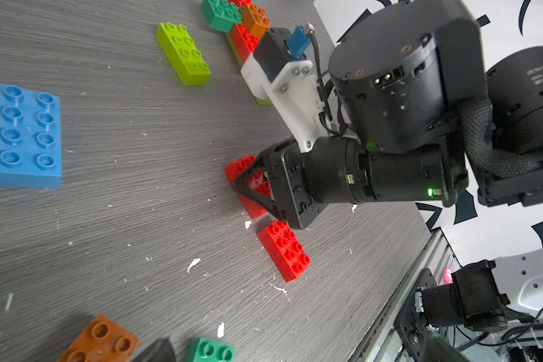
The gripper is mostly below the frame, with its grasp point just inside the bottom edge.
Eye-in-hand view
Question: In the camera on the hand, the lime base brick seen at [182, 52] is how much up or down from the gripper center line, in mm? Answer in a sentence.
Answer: That's 101 mm up, gripper frame.

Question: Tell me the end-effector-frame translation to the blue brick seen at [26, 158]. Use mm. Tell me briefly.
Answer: Looks like 176 mm left, 37 mm up and 104 mm forward.

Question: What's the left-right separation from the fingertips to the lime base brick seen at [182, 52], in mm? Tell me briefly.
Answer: Best guess: 127 mm left.

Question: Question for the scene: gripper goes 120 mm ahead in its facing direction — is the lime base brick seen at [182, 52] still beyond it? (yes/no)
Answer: yes

